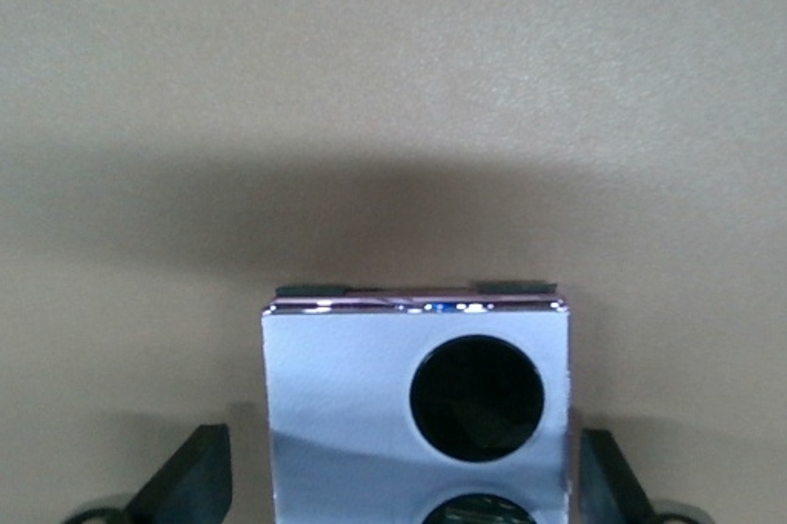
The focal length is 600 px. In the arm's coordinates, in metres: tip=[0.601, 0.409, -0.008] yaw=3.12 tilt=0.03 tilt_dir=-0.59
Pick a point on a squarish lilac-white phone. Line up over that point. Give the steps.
Squarish lilac-white phone: pixel (415, 454)
Where the gripper would land: (410, 441)
Offset right in the image: about 0.003 m
Offset up in the image: about 0.007 m (measured in the arm's xy plane; from this camera angle, the point appears below the landing spot)
Image right, in the arm's axes = (cos(yaw), sin(yaw)) = (cos(3.12), sin(3.12)) = (-1.000, 0.022)
Image up, in the arm's axes = (-sin(yaw), cos(yaw)) = (-0.022, -1.000)
Move = offset right * image right + offset up * image up = 0.003 * (-1.000, 0.022) + 0.007 * (-0.022, -1.000) = (-0.003, -0.007) m
New position = tip + move = (0.601, 0.409) + (-0.003, -0.007) = (0.598, 0.402) m
Distance to move = sqrt((-0.003)^2 + (-0.007)^2) = 0.008 m
Lined up before the move (within 0.02 m)? 0.008 < 0.02, so yes
